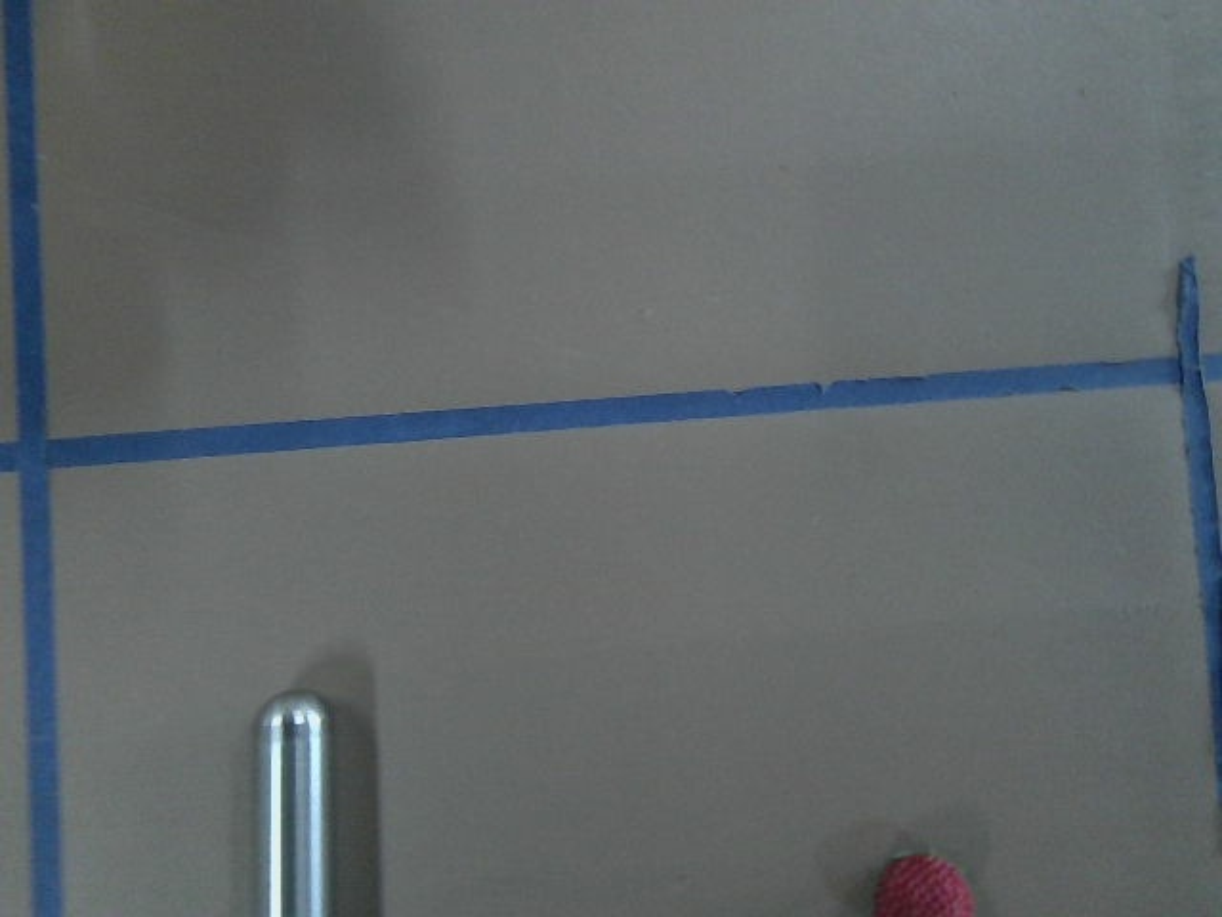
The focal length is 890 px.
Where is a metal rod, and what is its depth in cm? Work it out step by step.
Position in the image: (294, 721)
Edges: (258, 804), (329, 804)
Apparent span = 329 - 258 = 71 px
Real span ≈ 2.2 cm
Distance from the camera = focal length * real span / apparent span = 890 * 2.2 / 71 = 27.6 cm
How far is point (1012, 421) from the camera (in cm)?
31.1
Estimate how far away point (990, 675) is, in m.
0.31
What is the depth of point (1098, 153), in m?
0.32
